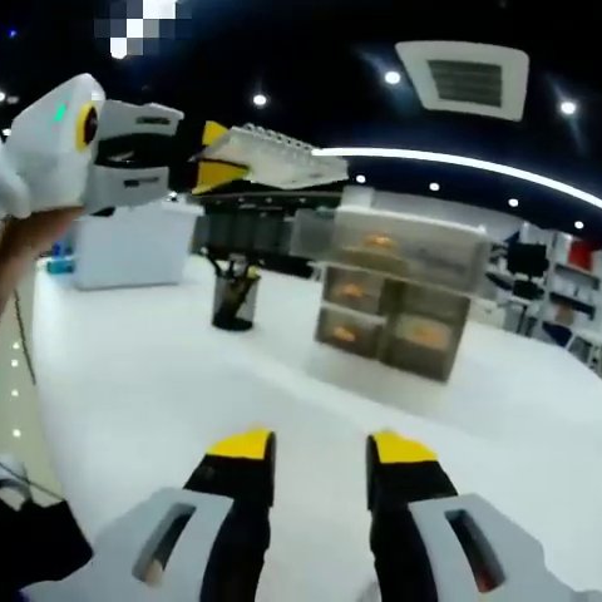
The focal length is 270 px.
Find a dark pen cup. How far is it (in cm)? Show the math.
Location: (233, 299)
Edge pixels: (214, 291), (256, 294)
Span in pixels = √((256 - 214)² + (294 - 291)²) = 42 px
Physical span ≈ 7.5 cm
Depth = focal length × physical span / span in pixels = 270 × 7.5 / 42 = 48.2 cm
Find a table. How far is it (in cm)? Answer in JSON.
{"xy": [157, 376], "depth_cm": 25.1}
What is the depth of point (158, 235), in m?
0.620
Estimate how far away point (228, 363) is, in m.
0.328
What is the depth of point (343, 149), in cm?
358.4
